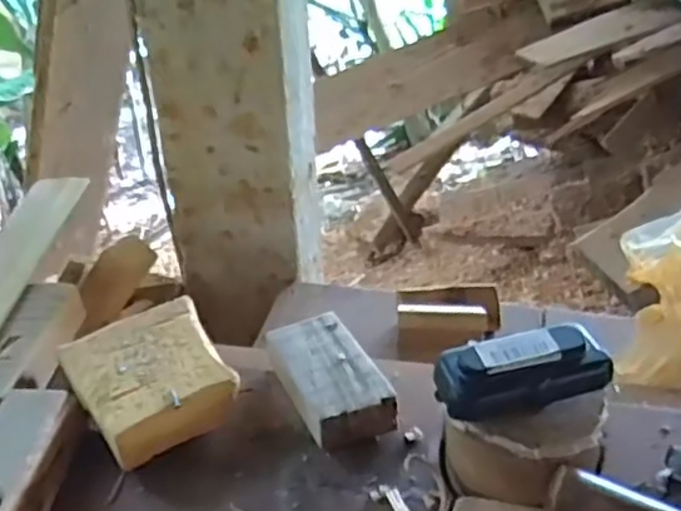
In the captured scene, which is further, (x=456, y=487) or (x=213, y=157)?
(x=213, y=157)

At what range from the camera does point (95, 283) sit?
0.716 meters

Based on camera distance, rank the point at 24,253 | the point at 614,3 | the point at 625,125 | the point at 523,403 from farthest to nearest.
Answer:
1. the point at 625,125
2. the point at 614,3
3. the point at 24,253
4. the point at 523,403

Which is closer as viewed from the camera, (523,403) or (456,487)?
(523,403)

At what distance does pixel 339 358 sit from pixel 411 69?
5.375 feet

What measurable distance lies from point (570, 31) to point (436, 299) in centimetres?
140.9

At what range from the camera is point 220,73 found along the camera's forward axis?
2.383 ft

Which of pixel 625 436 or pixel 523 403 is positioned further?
pixel 625 436

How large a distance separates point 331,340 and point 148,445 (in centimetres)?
16.0

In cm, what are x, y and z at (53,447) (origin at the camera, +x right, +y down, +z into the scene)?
(-20.6, 13.7, 51.8)

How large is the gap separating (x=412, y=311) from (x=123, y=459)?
0.304m

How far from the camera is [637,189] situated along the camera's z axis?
80.81 inches

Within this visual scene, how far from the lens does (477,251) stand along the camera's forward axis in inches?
87.52

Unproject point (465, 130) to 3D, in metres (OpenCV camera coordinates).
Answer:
(0.420, -0.420, 2.474)

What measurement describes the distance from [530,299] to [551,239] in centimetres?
20.1

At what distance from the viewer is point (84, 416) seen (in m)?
0.559

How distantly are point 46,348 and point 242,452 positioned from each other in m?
0.194

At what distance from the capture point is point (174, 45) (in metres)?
0.718

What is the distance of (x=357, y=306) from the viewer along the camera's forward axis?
2.827 feet

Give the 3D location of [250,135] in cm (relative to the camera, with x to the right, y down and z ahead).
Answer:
(-9.3, -12.5, 75.9)

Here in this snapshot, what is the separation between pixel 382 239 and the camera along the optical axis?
2481 mm

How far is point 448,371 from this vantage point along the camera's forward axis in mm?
464

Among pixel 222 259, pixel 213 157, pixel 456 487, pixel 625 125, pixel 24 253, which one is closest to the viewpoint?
pixel 456 487
